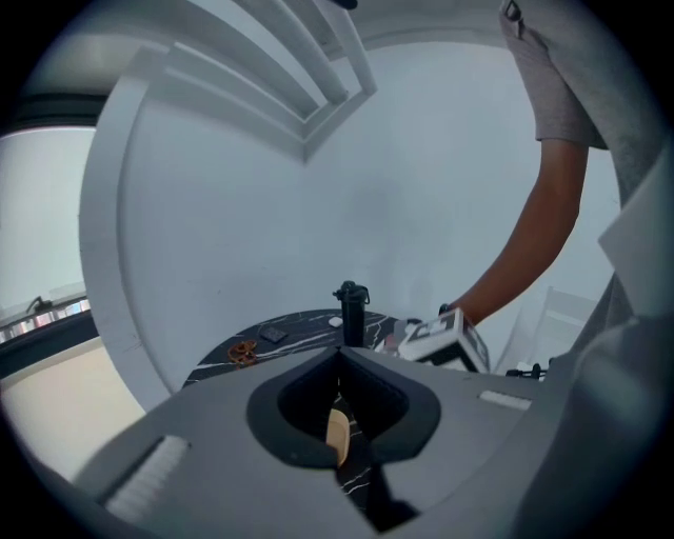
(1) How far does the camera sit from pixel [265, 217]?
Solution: approximately 70.6 centimeters
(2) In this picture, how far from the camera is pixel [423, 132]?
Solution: approximately 58.7 centimeters
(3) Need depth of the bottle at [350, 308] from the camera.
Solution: approximately 48.5 centimeters
